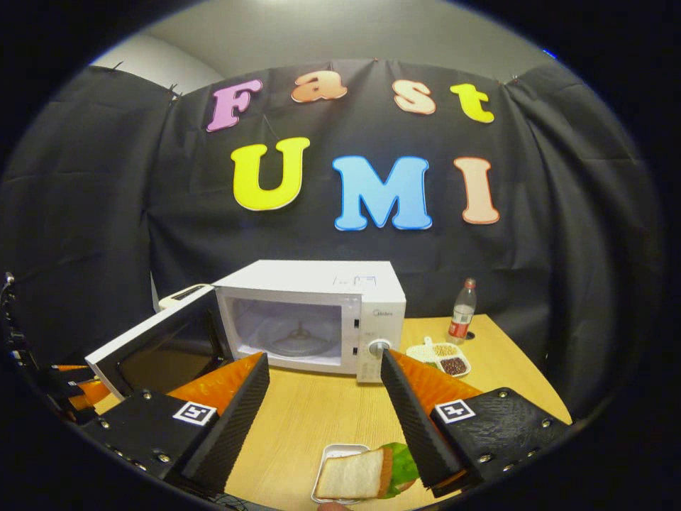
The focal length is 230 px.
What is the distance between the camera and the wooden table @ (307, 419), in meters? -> About 0.311 m from the camera.
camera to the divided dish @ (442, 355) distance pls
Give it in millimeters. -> I'd say 497 mm.
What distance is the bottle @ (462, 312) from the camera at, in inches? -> Somewhere near 21.1 in.
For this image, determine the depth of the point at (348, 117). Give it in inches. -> Roughly 27.9 in.
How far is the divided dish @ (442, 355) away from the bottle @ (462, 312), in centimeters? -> Just about 13.9 cm.
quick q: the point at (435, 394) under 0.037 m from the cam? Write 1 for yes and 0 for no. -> 0
